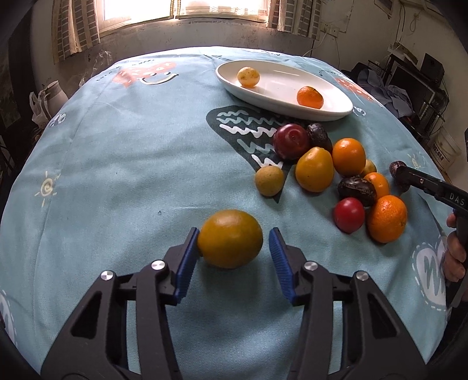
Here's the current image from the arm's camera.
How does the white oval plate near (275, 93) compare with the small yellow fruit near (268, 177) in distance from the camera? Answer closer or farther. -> farther
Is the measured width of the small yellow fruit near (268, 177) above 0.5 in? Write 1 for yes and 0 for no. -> 1
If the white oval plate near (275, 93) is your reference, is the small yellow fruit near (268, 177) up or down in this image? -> down
